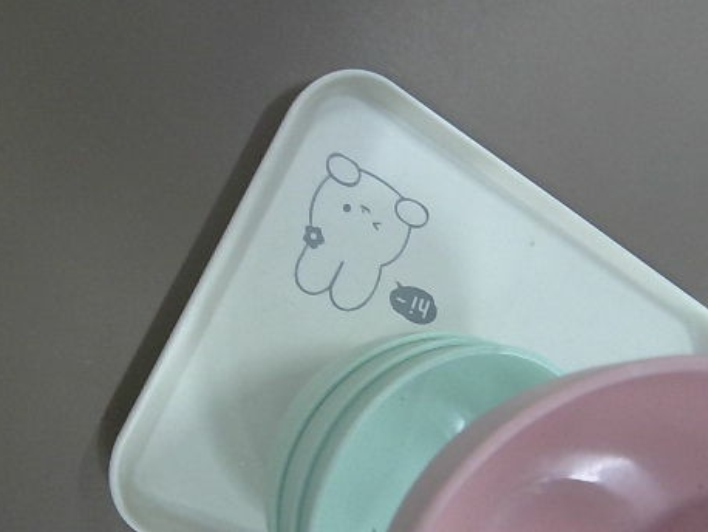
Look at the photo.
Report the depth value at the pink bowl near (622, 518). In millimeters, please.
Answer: 216 mm.
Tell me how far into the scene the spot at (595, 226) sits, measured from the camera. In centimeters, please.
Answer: 39.7 cm.
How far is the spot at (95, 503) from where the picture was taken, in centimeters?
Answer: 29.2 cm.
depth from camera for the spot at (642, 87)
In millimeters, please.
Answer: 401 mm.
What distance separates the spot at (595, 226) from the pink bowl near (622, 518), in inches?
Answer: 8.3 in.
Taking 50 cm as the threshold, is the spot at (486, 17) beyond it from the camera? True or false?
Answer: False.
